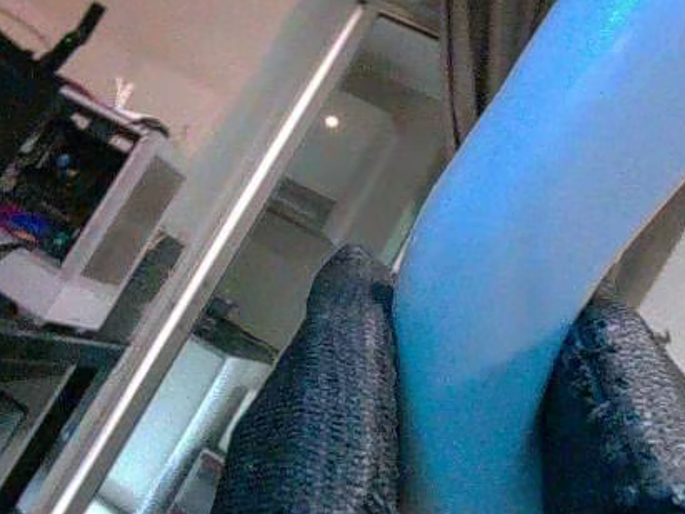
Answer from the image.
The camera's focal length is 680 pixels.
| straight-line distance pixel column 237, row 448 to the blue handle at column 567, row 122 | 2 inches |
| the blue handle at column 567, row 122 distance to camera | 3 inches |
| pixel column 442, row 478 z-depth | 3 inches |
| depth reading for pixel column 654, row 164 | 3 inches |
